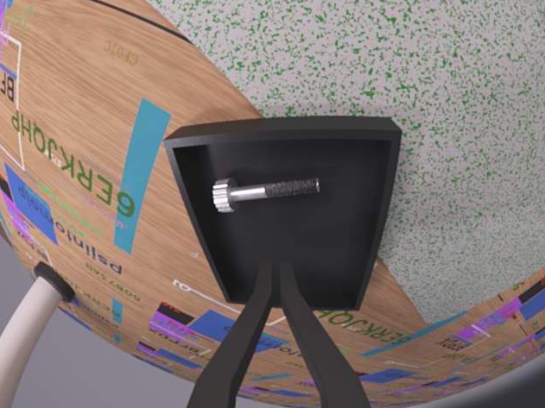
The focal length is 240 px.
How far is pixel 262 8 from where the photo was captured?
0.065 m

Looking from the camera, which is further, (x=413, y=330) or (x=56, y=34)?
(x=413, y=330)

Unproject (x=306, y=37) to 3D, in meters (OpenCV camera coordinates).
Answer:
(0.012, -0.058, 0.070)

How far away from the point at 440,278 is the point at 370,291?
5.2cm

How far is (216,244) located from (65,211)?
0.156m

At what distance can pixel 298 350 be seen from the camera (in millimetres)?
239

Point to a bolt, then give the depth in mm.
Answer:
[232, 194], 100 mm

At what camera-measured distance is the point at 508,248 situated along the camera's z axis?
108mm

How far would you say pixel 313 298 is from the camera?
0.477 feet

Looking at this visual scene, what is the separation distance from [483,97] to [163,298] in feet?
0.908

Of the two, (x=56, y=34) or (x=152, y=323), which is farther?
(x=152, y=323)

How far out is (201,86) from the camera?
0.088 m

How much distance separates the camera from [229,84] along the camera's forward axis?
86 millimetres

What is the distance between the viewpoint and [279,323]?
19.9cm

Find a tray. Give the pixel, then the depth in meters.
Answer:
(291, 225), 0.118 meters

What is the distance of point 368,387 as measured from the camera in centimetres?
36.1

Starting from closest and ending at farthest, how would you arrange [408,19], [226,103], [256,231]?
[408,19] < [226,103] < [256,231]

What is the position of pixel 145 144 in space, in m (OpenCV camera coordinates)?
(-0.064, -0.030, 0.108)

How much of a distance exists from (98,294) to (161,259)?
0.675 feet
